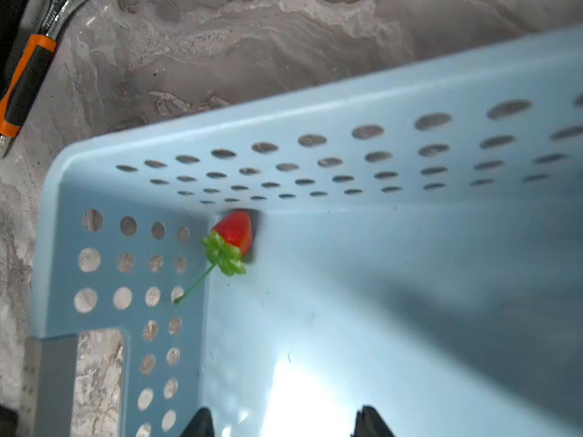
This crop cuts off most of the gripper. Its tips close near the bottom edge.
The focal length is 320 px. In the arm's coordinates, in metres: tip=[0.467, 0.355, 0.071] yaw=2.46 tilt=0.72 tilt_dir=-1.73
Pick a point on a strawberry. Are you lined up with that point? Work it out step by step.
Strawberry: at (230, 238)
Going straight down, the gripper lands at: (341, 385)
Offset right in the picture ≈ -0.050 m
Offset up in the picture ≈ 0.063 m
Picture right, in the arm's axes = (cos(yaw), sin(yaw)) = (cos(2.46), sin(2.46)) = (-0.777, 0.630)
Picture up, in the arm's axes = (-sin(yaw), cos(yaw)) = (-0.630, -0.777)
Move = offset right × picture right + offset up × picture up = -0.050 × (-0.777, 0.630) + 0.063 × (-0.630, -0.777) = (-0.001, -0.080) m
Goal = tip + move = (0.467, 0.355) + (-0.001, -0.080) = (0.466, 0.275) m
Distance to move = √((-0.001)² + (-0.080)²) = 0.080 m
Lined up (within 0.02 m)? 0.080 ≥ 0.02, so no
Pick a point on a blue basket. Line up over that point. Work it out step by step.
Blue basket: at (502, 276)
Going straight down, the gripper lands at: (341, 385)
Offset right in the picture ≈ 0.064 m
Offset up in the picture ≈ 0.044 m
Picture right, in the arm's axes = (cos(yaw), sin(yaw)) = (cos(2.46), sin(2.46)) = (-0.777, 0.630)
Picture up, in the arm's axes = (-sin(yaw), cos(yaw)) = (-0.630, -0.777)
Move = offset right × picture right + offset up × picture up = 0.064 × (-0.777, 0.630) + 0.044 × (-0.630, -0.777) = (-0.077, 0.006) m
Goal = tip + move = (0.467, 0.355) + (-0.077, 0.006) = (0.390, 0.361) m
Distance to move = √((-0.077)² + 0.006²) = 0.077 m
Lined up to begin with (within 0.02 m)? 0.077 ≥ 0.02, so no
